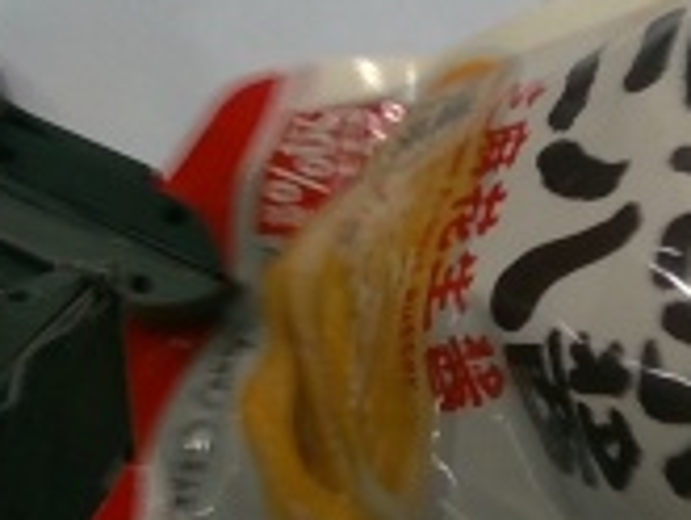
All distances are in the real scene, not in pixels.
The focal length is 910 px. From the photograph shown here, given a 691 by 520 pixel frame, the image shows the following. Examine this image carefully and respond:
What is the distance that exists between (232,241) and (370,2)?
56mm

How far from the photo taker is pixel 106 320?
0.086m

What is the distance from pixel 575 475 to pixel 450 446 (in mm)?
24

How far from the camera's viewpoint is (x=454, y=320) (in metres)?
0.095

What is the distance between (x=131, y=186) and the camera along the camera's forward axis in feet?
0.457

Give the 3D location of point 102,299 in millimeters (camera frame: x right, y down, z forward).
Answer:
(-22, 4, 87)

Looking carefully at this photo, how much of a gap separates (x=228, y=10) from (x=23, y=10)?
0.223ft

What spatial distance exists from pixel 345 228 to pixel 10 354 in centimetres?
4.6

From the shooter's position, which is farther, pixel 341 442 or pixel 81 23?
pixel 81 23

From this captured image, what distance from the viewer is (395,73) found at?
0.514 feet

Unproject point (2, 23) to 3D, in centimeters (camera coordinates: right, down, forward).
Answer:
(-8.5, -5.9, 23.4)

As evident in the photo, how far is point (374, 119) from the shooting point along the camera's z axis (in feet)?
0.480

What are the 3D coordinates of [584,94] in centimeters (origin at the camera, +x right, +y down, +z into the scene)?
(2.4, -1.6, 8.9)

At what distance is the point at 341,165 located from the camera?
14.5 cm

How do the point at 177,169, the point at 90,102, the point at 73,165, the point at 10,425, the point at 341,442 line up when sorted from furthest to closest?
the point at 90,102, the point at 177,169, the point at 73,165, the point at 341,442, the point at 10,425

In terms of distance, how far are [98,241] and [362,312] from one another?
0.044 m

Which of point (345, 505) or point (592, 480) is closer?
point (592, 480)

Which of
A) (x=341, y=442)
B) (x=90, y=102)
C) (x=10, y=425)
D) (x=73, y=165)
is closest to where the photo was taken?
(x=10, y=425)

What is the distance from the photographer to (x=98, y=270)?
0.134 metres

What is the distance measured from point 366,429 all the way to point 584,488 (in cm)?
3.8

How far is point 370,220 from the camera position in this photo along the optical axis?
10.5 cm

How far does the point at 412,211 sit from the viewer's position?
0.324 ft
